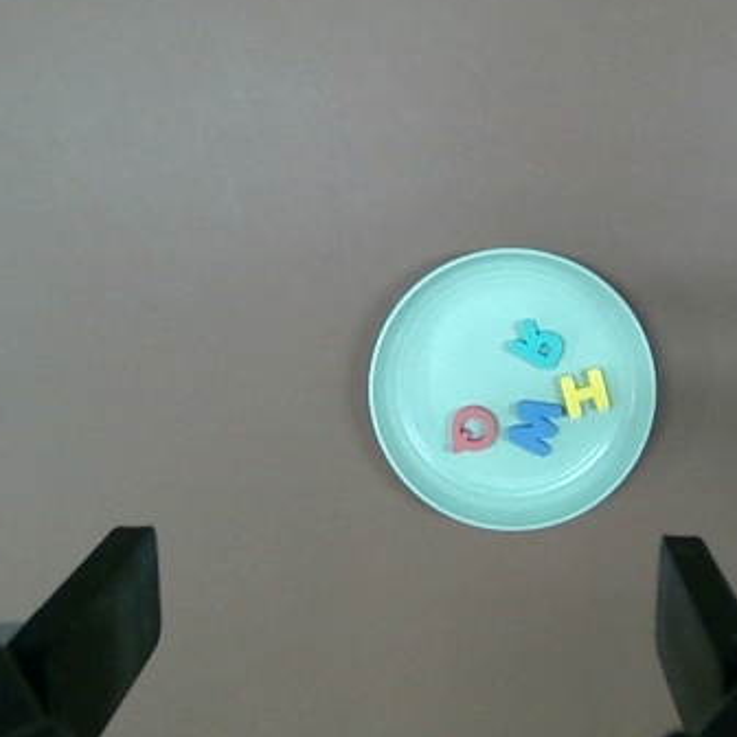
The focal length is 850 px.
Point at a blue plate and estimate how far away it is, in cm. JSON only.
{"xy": [496, 424], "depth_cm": 61.2}
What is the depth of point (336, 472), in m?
0.62
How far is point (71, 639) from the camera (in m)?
0.12
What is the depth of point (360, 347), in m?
0.62
